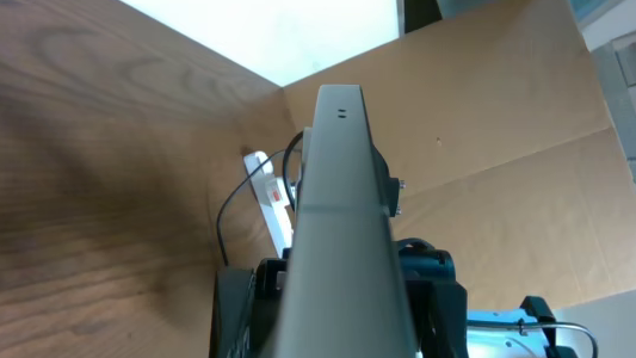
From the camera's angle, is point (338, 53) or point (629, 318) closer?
point (338, 53)

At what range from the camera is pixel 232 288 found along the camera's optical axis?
0.207 metres

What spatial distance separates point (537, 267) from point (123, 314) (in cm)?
96.8

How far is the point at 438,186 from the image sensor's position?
1.013m

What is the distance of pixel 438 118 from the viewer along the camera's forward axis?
3.283 ft

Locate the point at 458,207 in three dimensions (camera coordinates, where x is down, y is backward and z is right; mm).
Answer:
(74, -1004, 373)

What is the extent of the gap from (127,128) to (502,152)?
867mm

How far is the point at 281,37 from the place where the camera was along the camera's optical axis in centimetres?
74.2

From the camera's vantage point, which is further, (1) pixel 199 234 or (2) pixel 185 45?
(2) pixel 185 45

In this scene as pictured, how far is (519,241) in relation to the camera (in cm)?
97.1

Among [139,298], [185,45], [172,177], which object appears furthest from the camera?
[185,45]

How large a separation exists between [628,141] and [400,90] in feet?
8.631

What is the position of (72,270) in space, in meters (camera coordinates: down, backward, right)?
(0.071, -0.313, -0.191)

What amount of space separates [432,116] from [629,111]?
2.580 meters

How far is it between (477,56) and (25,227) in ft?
3.207

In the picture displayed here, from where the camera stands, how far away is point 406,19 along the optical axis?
96.8 centimetres

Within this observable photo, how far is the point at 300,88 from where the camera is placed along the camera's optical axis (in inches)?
42.80

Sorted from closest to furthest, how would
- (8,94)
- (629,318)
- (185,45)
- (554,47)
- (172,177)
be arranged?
(8,94) → (172,177) → (185,45) → (554,47) → (629,318)

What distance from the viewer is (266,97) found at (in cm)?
96.1

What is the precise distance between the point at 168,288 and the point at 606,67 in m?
3.382

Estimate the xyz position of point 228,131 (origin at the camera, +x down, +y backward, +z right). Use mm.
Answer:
(-81, -680, -153)

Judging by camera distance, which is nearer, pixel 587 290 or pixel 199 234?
pixel 199 234

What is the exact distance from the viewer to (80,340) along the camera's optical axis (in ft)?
0.977
